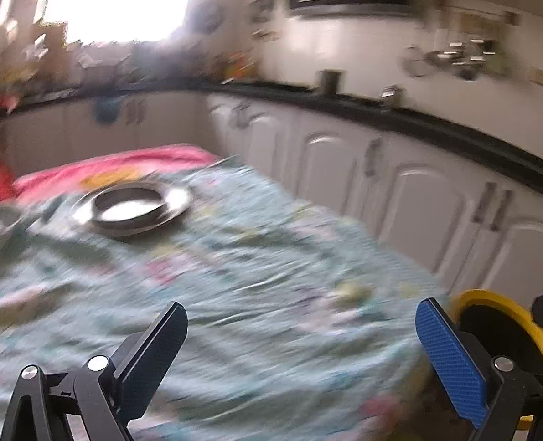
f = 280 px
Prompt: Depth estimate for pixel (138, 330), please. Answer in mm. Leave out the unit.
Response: 228

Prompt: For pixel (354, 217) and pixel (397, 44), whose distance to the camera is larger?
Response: pixel (397, 44)

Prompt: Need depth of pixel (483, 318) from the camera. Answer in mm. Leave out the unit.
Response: 381

